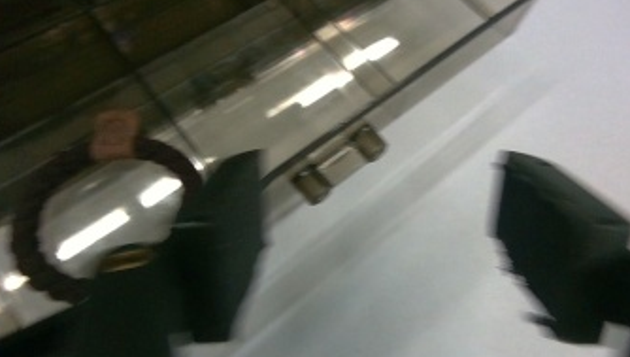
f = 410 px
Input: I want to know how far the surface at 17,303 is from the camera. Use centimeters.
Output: It's 16.9 centimetres away.
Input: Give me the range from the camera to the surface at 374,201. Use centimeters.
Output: Roughly 18.3 centimetres from the viewpoint.
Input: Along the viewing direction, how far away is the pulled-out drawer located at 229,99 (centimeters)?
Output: 20.8 centimetres.
